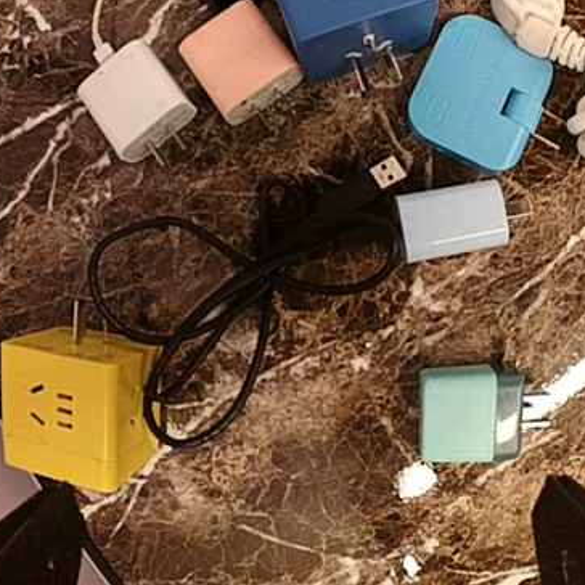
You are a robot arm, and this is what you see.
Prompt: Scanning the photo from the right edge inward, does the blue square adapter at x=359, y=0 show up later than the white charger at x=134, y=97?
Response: no

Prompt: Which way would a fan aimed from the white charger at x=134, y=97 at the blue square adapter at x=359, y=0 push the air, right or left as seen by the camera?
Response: right

